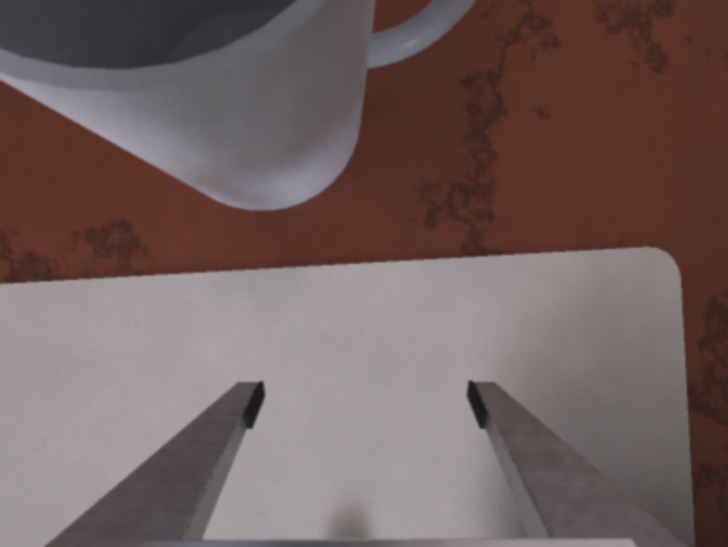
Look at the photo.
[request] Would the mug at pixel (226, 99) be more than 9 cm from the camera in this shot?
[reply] No
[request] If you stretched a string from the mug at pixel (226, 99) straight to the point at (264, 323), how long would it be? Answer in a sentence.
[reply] The distance from the mug at pixel (226, 99) to the point at (264, 323) is 9.7 cm.
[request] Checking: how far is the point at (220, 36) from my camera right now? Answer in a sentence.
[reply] The point at (220, 36) sits 13.2 cm from the camera.
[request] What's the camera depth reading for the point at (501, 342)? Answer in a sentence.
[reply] The camera's distance to the point at (501, 342) comes out to 14.3 cm.
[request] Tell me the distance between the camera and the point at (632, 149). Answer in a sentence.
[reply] In camera coordinates, the point at (632, 149) has a depth of 14.7 cm.
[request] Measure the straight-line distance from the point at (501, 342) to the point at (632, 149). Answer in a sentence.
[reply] The segment joining the point at (501, 342) and the point at (632, 149) has a length of 10.3 cm.
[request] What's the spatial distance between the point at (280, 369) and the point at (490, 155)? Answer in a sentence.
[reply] The distance of the point at (280, 369) from the point at (490, 155) is about 12.5 cm.
